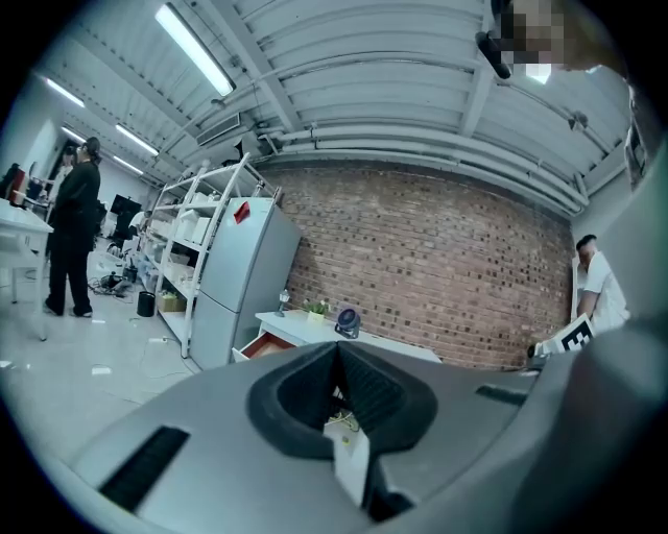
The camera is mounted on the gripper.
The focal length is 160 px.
camera depth of the spot at pixel (340, 186) (metres): 1.63
range to the spot at pixel (405, 168) (metres): 1.48
range to the spot at pixel (283, 173) (metres): 1.92
